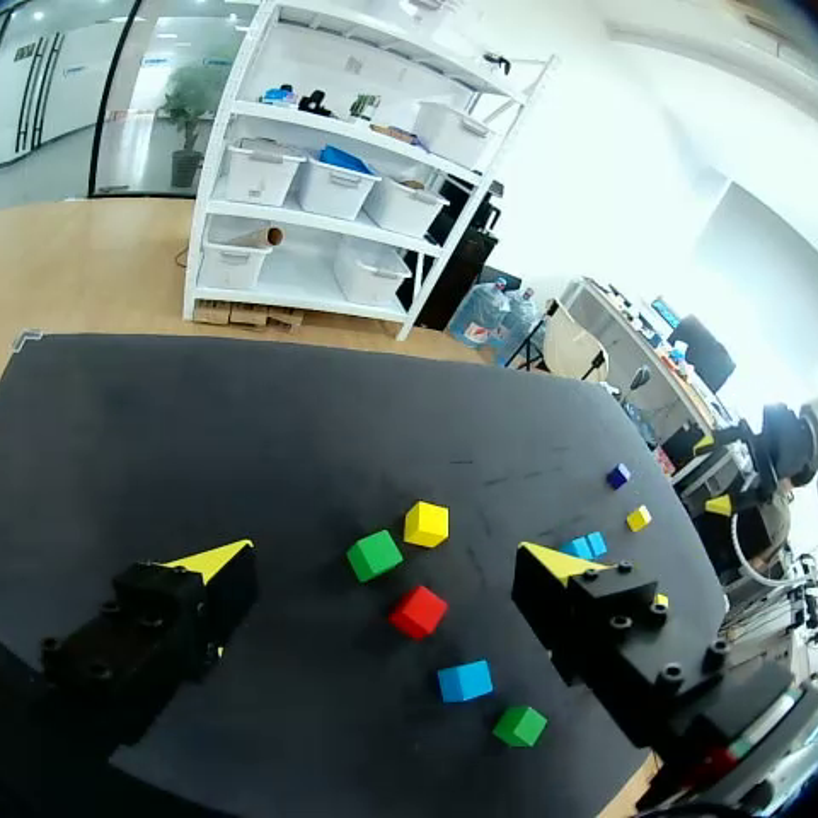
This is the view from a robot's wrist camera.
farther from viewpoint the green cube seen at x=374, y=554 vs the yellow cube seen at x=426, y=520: the yellow cube
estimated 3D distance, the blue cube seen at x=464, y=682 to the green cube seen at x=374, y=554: 13 centimeters
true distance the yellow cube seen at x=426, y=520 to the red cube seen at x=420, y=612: 9 centimeters
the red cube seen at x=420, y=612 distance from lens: 25 centimeters
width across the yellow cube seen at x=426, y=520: 4 centimeters
